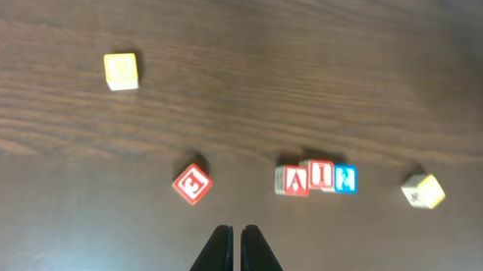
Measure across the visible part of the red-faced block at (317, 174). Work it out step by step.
True span ≈ 3.2 cm
Edge pixels: (317, 160), (317, 189)
Apparent span = 189 - 160 = 29 px
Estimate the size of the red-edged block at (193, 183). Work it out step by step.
True span ≈ 3.2 cm
Edge pixels: (181, 196), (204, 173)
Apparent span = √((204 - 181)² + (196 - 173)²) = 33 px
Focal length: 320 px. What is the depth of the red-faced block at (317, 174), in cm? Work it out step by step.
Distance = focal length × true span / apparent span = 320 × 3.2 / 29 = 35.3 cm
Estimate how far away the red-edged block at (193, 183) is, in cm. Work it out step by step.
Distance = focal length × true span / apparent span = 320 × 3.2 / 33 = 31.0 cm
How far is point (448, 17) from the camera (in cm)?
49.1
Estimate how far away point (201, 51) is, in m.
0.385
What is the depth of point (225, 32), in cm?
39.6
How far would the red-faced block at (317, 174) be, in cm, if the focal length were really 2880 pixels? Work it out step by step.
Distance = focal length × true span / apparent span = 2880 × 3.2 / 29 = 317.8 cm
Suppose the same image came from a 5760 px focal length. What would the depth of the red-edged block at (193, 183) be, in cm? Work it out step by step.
Distance = focal length × true span / apparent span = 5760 × 3.2 / 33 = 558.5 cm
